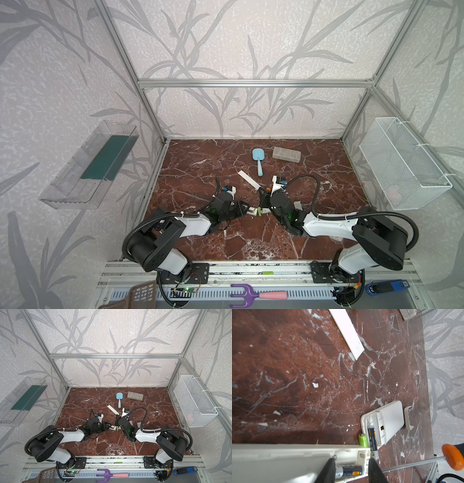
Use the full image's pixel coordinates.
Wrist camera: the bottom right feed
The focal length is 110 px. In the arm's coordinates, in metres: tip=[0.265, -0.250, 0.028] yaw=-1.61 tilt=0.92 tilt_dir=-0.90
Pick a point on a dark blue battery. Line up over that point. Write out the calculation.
Dark blue battery: pixel (349, 472)
Spot straight below the gripper: (341, 462)
Error right in the image ≈ 0.007 m
Error up in the image ≈ -0.010 m
Image right, in the arm's axes = (cos(yaw), sin(yaw)) = (cos(-1.61), sin(-1.61)) = (-0.039, -0.999)
Image up, in the arm's axes = (-sin(yaw), cos(yaw)) = (0.999, -0.039)
Move = error right * image right + error up * image up = 0.007 * (-0.039, -0.999) + (-0.010) * (0.999, -0.039) = (-0.010, -0.007) m
Goal = tip + move = (0.265, -0.250) + (-0.010, -0.007) = (0.255, -0.257) m
Distance to move = sqrt((-0.010)^2 + (-0.007)^2) = 0.012 m
Already lined up (within 0.02 m)? 0.012 < 0.02, so yes
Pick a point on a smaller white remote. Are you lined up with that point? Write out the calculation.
Smaller white remote: pixel (390, 419)
Spot straight below the gripper: (341, 462)
Error right in the image ≈ 0.121 m
Error up in the image ≈ 0.029 m
Image right, in the arm's axes = (cos(yaw), sin(yaw)) = (cos(-1.61), sin(-1.61)) = (-0.039, -0.999)
Image up, in the arm's axes = (-sin(yaw), cos(yaw)) = (0.999, -0.039)
Move = error right * image right + error up * image up = 0.121 * (-0.039, -0.999) + 0.029 * (0.999, -0.039) = (0.024, -0.122) m
Goal = tip + move = (0.265, -0.250) + (0.024, -0.122) = (0.289, -0.372) m
Distance to move = sqrt(0.024^2 + (-0.122)^2) = 0.124 m
Lined up (within 0.02 m)? 0.124 >= 0.02, so no
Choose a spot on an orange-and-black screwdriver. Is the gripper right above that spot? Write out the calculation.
Orange-and-black screwdriver: pixel (454, 457)
Spot straight below the gripper: (341, 462)
Error right in the image ≈ 0.054 m
Error up in the image ≈ 0.008 m
Image right, in the arm's axes = (cos(yaw), sin(yaw)) = (cos(-1.61), sin(-1.61)) = (-0.039, -0.999)
Image up, in the arm's axes = (-sin(yaw), cos(yaw)) = (0.999, -0.039)
Move = error right * image right + error up * image up = 0.054 * (-0.039, -0.999) + 0.008 * (0.999, -0.039) = (0.006, -0.054) m
Goal = tip + move = (0.265, -0.250) + (0.006, -0.054) = (0.271, -0.304) m
Distance to move = sqrt(0.006^2 + (-0.054)^2) = 0.054 m
Lined up (within 0.02 m)? 0.054 >= 0.02, so no
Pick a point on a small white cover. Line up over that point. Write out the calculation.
Small white cover: pixel (407, 419)
Spot straight below the gripper: (341, 462)
Error right in the image ≈ 0.235 m
Error up in the image ≈ 0.022 m
Image right, in the arm's axes = (cos(yaw), sin(yaw)) = (cos(-1.61), sin(-1.61)) = (-0.039, -0.999)
Image up, in the arm's axes = (-sin(yaw), cos(yaw)) = (0.999, -0.039)
Move = error right * image right + error up * image up = 0.235 * (-0.039, -0.999) + 0.022 * (0.999, -0.039) = (0.013, -0.236) m
Goal = tip + move = (0.265, -0.250) + (0.013, -0.236) = (0.278, -0.486) m
Distance to move = sqrt(0.013^2 + (-0.236)^2) = 0.236 m
Already lined up (within 0.02 m)? 0.236 >= 0.02, so no
